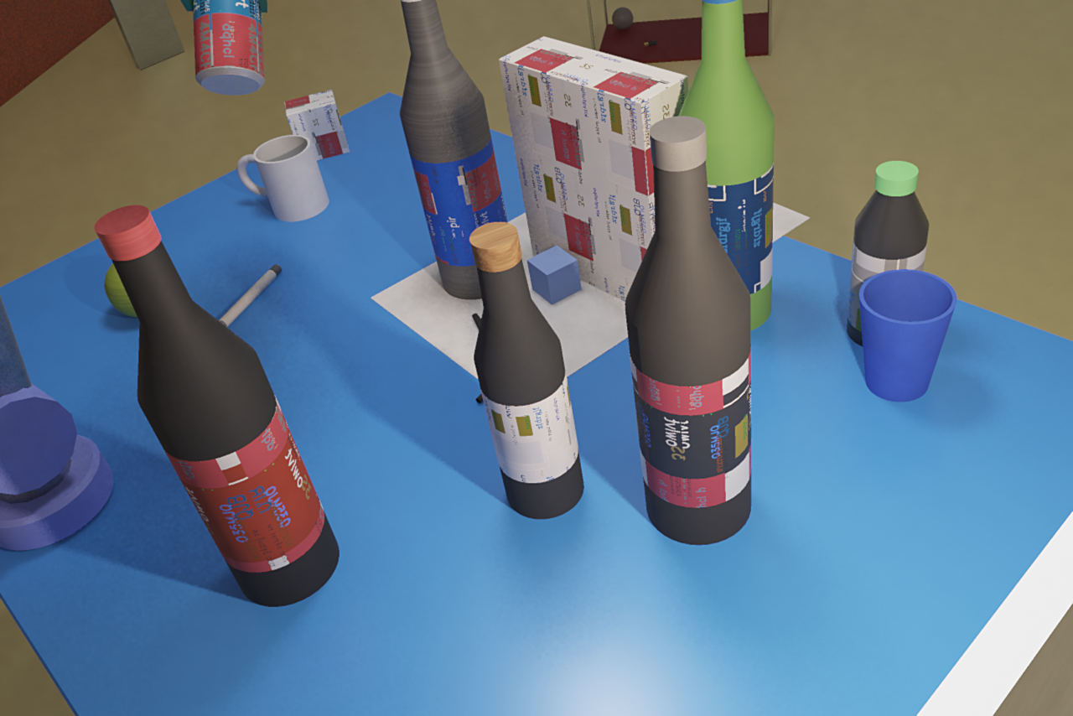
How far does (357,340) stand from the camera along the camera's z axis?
92.1 cm

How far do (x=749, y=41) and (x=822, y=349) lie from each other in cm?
225.0

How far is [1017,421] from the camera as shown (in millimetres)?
724

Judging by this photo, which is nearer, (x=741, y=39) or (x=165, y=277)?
(x=165, y=277)

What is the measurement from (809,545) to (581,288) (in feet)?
1.179

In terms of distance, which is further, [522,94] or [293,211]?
[293,211]

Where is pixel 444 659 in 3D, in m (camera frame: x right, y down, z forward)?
(-0.060, 0.199, 0.637)

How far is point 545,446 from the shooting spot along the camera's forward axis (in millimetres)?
671

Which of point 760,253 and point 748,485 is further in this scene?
point 760,253

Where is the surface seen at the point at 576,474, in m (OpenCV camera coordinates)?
(0.029, 0.085, 0.710)

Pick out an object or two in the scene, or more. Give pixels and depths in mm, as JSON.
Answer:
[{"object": "box", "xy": [318, 123], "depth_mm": 1197}, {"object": "bottle", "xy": [690, 353], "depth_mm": 567}]

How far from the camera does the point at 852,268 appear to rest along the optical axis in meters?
0.785

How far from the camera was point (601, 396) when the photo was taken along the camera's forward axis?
812 millimetres

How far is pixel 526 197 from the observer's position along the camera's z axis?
93.6cm

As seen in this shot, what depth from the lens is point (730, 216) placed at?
77.1 cm

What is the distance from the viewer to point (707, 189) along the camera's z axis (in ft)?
1.754

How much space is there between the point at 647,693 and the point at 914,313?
36.9 centimetres

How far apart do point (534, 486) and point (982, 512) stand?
31.0cm
